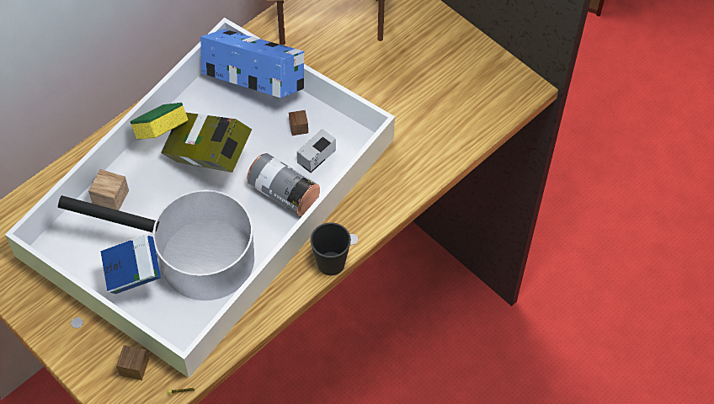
| more distant of the spot at pixel (540, 294) / the cup at pixel (330, 247) | spot at pixel (540, 294) |
| measured depth of the box at pixel (316, 151) (m) | 2.33 |
| the block at pixel (109, 189) camera range (m) | 2.27 |
| the cube at pixel (298, 122) z distance from camera (m) | 2.37 |
